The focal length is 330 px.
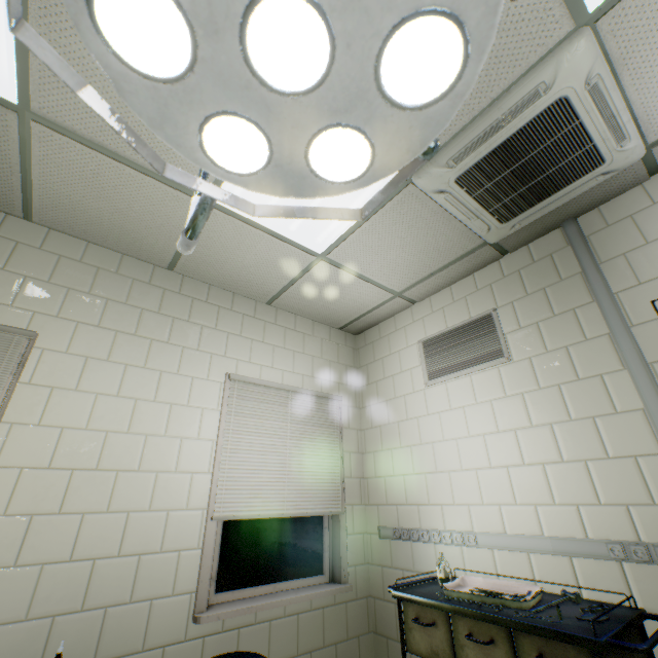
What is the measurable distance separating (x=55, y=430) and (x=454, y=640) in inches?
104

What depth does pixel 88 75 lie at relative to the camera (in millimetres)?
1633

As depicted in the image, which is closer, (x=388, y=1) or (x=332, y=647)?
(x=388, y=1)

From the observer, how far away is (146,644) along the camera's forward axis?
2.02 m

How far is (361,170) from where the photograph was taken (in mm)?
694

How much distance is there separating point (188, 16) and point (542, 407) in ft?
9.05

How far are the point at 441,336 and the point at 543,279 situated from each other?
0.97 meters

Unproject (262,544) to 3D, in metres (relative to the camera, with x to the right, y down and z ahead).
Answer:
(-0.56, 1.81, 2.77)

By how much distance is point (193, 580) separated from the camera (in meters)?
2.29

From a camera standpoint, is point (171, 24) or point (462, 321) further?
point (462, 321)

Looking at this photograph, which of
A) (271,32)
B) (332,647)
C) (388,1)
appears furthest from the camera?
(332,647)

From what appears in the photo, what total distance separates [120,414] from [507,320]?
10.2ft

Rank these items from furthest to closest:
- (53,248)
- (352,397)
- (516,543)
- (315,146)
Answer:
1. (352,397)
2. (53,248)
3. (516,543)
4. (315,146)

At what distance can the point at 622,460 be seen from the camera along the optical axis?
196 centimetres

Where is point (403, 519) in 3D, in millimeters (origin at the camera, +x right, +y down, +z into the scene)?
(681, 1741, 3004)

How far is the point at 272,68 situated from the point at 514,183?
7.09ft

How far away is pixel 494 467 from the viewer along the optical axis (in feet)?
8.24

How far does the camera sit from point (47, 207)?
2.35 m

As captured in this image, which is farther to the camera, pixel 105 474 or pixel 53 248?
pixel 53 248

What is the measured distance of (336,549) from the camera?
3057 millimetres

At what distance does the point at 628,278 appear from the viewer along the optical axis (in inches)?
85.4

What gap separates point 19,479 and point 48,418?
360mm

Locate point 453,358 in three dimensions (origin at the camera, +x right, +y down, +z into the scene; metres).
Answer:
(1.15, 0.27, 3.03)
